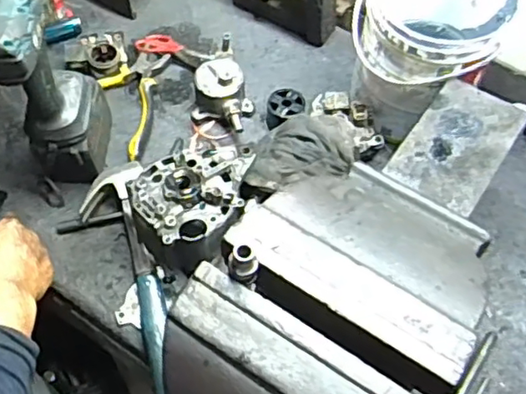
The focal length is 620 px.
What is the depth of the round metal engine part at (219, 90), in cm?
87.0
